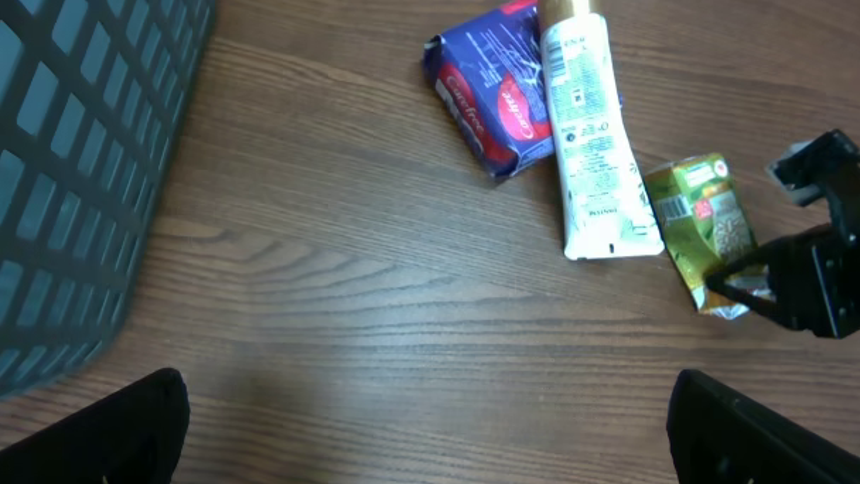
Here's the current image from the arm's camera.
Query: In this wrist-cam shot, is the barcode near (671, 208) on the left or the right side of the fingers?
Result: right
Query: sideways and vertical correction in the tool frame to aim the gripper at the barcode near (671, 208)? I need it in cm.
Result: right by 21.6 cm, down by 8.3 cm
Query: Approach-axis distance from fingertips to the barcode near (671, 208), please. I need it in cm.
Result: roughly 29.3 cm
